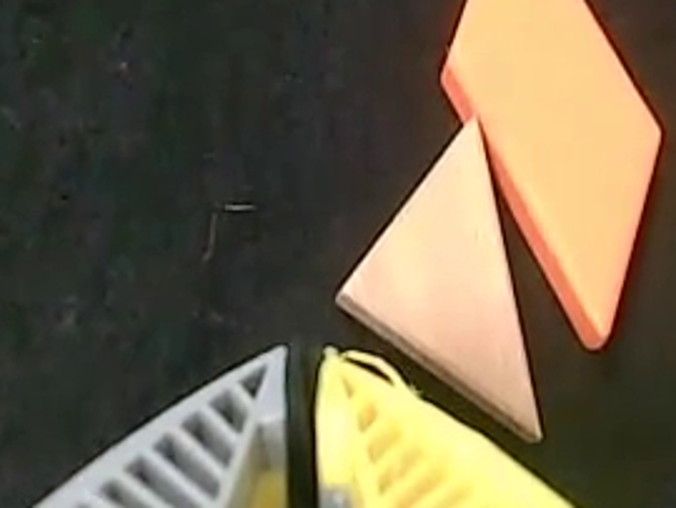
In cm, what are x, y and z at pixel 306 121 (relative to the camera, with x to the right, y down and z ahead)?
(-0.5, -2.0, 17.5)

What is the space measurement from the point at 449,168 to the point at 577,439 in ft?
0.14

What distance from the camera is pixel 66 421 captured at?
0.525 ft

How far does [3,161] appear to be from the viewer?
0.558 feet

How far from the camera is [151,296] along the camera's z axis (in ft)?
0.54

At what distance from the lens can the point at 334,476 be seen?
0.391 ft

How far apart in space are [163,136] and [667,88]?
0.08 metres

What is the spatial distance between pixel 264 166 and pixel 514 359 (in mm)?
47

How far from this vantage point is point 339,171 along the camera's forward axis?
17.3 cm

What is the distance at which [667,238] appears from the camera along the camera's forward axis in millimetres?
174

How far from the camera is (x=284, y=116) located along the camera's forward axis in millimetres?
175

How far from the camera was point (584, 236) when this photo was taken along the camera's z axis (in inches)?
6.53

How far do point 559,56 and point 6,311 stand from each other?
0.297 ft

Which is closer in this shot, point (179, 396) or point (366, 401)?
point (366, 401)

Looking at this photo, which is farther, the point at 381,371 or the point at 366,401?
the point at 381,371

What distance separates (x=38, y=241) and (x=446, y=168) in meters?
0.06

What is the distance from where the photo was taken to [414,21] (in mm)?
181

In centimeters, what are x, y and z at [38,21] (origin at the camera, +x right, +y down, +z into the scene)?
(-4.6, -3.6, 17.7)

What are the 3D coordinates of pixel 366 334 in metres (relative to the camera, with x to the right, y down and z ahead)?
(0.004, 0.012, 0.167)
